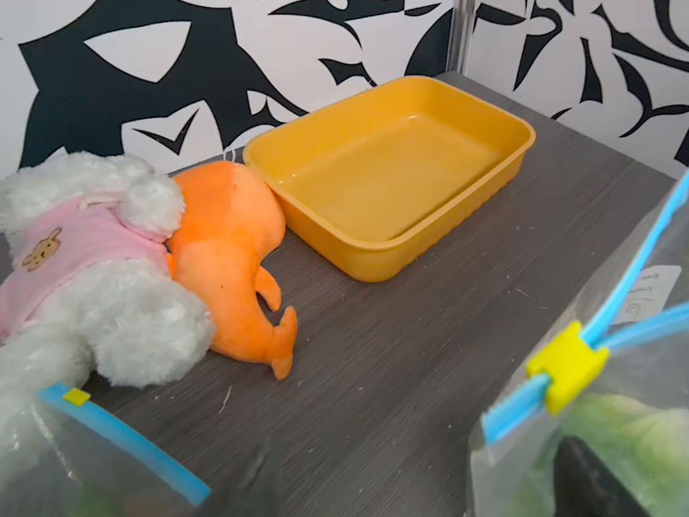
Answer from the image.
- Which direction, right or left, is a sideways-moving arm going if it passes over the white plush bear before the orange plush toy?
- right
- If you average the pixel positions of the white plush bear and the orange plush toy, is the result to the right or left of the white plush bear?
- right
